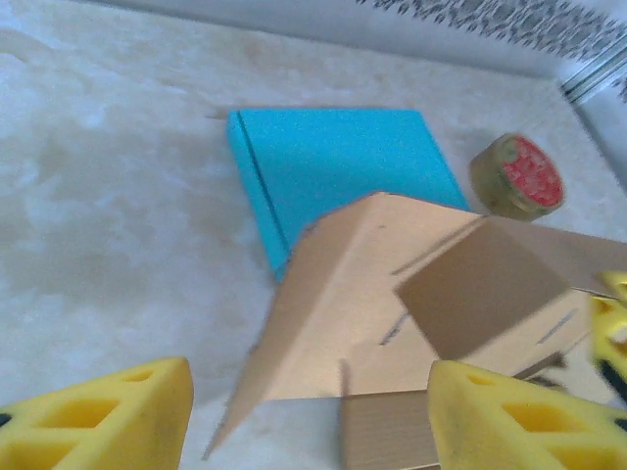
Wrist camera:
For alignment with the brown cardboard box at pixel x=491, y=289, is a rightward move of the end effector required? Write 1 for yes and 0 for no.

1

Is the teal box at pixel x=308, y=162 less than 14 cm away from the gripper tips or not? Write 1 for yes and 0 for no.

0

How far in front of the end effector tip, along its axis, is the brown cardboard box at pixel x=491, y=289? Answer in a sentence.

To be level with the brown cardboard box at pixel x=491, y=289, the gripper must still advance 5.9 cm.

